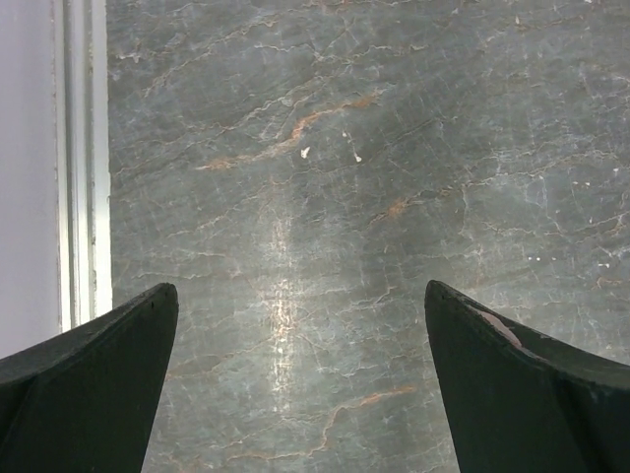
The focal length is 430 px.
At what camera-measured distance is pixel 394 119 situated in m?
0.379

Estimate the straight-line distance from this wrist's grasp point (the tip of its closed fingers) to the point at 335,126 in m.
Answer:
0.261

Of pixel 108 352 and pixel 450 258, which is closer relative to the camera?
pixel 108 352

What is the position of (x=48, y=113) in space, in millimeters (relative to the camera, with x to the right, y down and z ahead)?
(-263, -121, 412)

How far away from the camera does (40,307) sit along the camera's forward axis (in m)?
0.420

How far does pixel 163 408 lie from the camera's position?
412mm

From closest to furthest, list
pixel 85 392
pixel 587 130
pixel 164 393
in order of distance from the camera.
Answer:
pixel 85 392 → pixel 587 130 → pixel 164 393

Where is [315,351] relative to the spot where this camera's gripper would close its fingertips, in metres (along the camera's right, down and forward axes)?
(0.006, 0.089, 0.252)

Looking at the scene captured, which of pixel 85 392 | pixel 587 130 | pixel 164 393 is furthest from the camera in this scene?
pixel 164 393

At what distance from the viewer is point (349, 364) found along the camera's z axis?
15.76 inches

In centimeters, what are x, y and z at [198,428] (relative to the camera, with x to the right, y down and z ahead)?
(-11.5, 18.8, 41.2)

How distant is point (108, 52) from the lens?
0.383 m

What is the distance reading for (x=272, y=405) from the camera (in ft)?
1.335

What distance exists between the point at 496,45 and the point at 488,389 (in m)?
0.358

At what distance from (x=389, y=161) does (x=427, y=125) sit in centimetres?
4.5

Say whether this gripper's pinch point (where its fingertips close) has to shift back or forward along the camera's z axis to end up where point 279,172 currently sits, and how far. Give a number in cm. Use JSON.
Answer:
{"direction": "forward", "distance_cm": 23.8}

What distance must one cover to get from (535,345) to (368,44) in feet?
1.124

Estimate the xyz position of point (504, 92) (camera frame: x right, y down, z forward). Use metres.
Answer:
(0.165, -0.126, 0.373)

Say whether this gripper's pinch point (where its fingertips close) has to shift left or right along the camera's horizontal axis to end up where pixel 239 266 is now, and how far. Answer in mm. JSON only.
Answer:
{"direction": "left", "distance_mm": 65}

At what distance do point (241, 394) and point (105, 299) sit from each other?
160 millimetres

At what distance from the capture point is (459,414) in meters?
0.116

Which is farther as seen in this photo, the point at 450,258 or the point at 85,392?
the point at 450,258

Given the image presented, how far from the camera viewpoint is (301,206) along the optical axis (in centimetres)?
38.9

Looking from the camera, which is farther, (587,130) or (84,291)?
(84,291)

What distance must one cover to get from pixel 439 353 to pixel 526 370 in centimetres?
5.2

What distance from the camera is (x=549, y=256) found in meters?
0.384

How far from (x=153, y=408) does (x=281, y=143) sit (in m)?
0.296
